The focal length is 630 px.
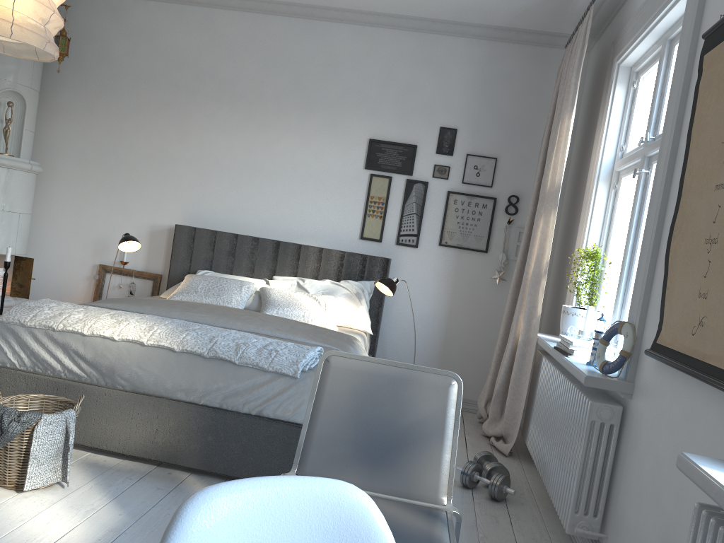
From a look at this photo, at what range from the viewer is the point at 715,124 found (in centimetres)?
195

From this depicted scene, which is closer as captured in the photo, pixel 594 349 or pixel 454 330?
pixel 594 349

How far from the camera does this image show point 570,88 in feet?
11.7

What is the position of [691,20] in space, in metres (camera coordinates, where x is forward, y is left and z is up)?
(2.39, -1.26, 1.00)

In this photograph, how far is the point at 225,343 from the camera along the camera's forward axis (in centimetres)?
279

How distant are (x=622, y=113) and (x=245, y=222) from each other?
2.79 meters

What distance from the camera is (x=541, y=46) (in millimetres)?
4574

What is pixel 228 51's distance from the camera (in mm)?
4877

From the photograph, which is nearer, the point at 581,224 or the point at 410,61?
the point at 581,224

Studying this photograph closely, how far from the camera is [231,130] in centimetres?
490

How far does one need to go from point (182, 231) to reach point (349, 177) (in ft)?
4.41

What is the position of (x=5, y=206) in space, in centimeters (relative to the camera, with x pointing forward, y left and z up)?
(456, 259, 55)

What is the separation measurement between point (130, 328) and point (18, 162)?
251 cm

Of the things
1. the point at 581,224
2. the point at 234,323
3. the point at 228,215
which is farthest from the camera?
the point at 228,215

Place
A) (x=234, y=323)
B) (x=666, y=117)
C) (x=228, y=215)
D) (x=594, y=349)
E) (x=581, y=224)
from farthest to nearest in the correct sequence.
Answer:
1. (x=228, y=215)
2. (x=581, y=224)
3. (x=234, y=323)
4. (x=594, y=349)
5. (x=666, y=117)

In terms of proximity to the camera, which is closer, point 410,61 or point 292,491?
point 292,491

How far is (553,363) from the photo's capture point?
3.36m

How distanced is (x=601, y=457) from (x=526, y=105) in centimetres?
294

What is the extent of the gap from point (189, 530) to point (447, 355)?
165 inches

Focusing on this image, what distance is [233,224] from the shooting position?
194 inches

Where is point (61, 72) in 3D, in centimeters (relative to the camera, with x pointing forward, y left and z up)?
(506, 243, 170)

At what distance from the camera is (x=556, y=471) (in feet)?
9.28

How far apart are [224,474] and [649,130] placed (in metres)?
2.54
